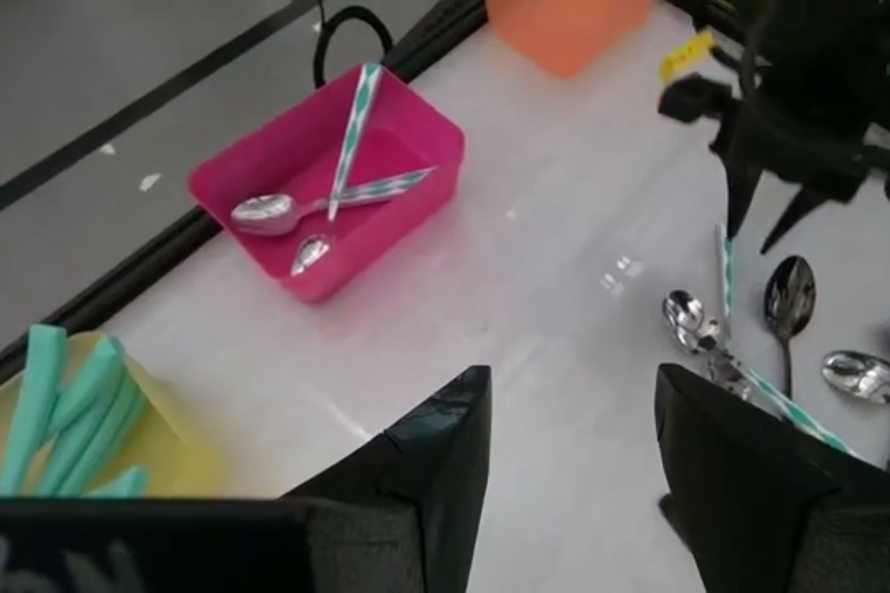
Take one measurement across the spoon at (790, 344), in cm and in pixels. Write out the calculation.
Real size ≈ 11.4 cm
Edges: (790, 257), (790, 396)
Size in the image = 396 − 257 = 139 px
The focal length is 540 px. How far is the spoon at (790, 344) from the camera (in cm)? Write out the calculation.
Distance from the camera = focal length × real size ÷ size in the image = 540 × 11.4 ÷ 139 = 44.3 cm
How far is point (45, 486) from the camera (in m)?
0.326
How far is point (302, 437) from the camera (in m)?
0.390
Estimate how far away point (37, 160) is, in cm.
145.7
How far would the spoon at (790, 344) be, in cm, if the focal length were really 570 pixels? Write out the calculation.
Distance from the camera = focal length × real size ÷ size in the image = 570 × 11.4 ÷ 139 = 46.7 cm
